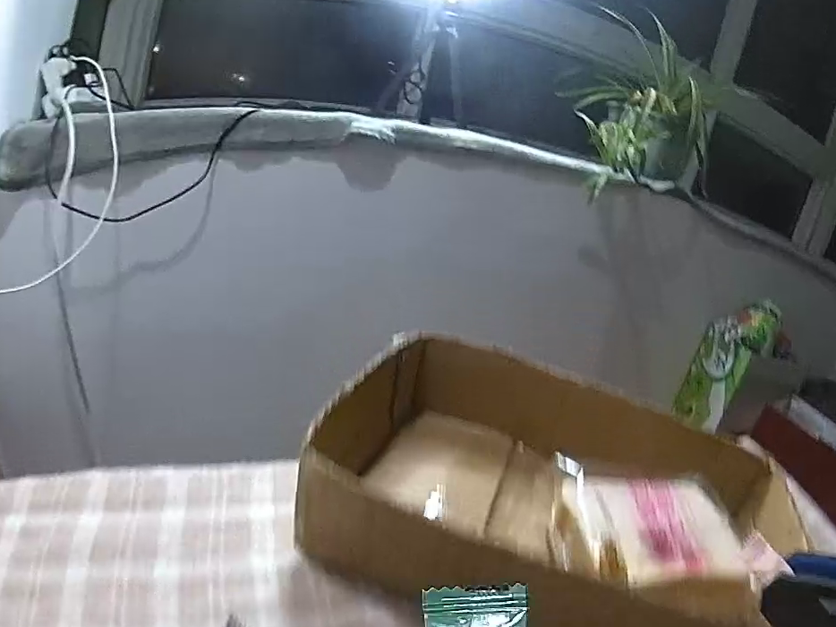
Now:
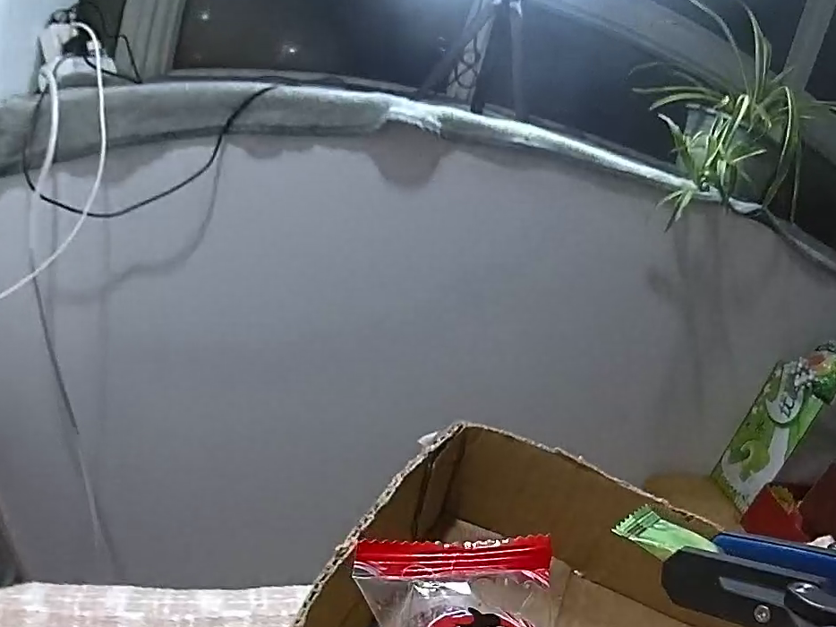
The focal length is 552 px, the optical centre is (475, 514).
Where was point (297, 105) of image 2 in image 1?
[275, 124]
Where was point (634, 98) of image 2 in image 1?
[559, 101]
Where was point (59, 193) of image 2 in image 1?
[75, 202]
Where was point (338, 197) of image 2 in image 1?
[313, 199]
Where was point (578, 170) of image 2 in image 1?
[513, 167]
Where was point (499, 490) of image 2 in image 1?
[453, 384]
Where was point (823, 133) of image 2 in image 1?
[754, 121]
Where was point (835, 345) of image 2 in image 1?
[762, 303]
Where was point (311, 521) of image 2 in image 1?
hidden
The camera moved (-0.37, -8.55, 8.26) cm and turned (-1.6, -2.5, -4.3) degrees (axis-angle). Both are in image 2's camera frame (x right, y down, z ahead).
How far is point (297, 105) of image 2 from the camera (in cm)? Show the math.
In image 1: (275, 124)
Lens distortion: too large to triangulate
Estimated depth ≈ 37.1 cm
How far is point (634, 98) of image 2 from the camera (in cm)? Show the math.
In image 1: (559, 101)
Lens distortion: too large to triangulate
Estimated depth ≈ 49.0 cm
